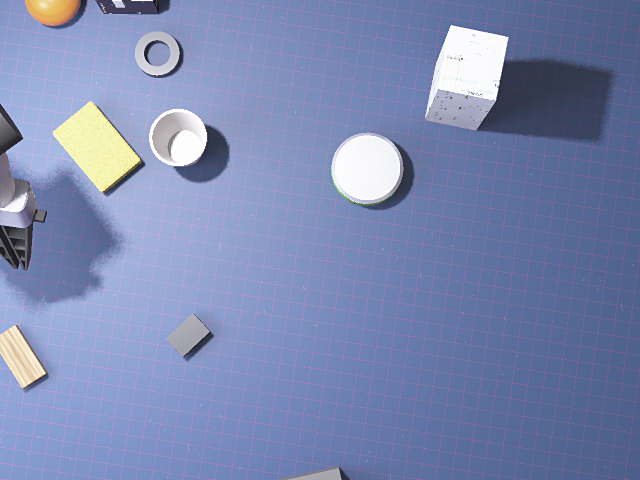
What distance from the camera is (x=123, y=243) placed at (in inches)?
72.18

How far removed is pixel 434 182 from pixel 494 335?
0.20m

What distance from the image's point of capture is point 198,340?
1806 millimetres

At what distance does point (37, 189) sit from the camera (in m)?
1.84

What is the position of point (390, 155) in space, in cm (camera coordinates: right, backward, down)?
(8.3, -180.6, -10.0)

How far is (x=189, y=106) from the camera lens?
72.69 inches

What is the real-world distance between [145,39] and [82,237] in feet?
0.82

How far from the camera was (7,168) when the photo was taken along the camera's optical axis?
4.970ft

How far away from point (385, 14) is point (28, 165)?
1.538ft

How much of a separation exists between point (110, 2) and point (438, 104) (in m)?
0.41

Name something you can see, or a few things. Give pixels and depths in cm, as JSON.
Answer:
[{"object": "block", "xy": [21, 357], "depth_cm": 180.6}, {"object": "cup", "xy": [178, 138], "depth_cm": 183.9}]

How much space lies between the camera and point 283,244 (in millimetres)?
1833

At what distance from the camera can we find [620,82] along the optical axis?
6.063 feet

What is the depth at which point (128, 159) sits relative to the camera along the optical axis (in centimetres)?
181.4

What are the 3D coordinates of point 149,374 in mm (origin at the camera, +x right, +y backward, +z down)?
(-203, -1821, 160)
